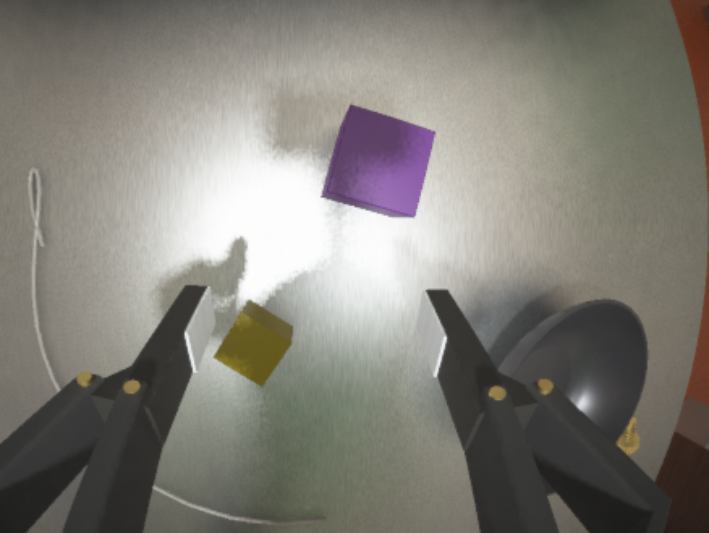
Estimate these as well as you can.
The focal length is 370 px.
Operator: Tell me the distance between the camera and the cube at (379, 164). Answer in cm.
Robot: 20.2 cm
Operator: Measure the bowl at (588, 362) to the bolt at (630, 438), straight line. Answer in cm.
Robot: 15.4 cm
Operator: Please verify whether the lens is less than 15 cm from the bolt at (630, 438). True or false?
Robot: false
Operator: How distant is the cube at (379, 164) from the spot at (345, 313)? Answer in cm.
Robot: 11.2 cm
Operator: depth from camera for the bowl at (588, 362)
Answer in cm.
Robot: 29.8 cm
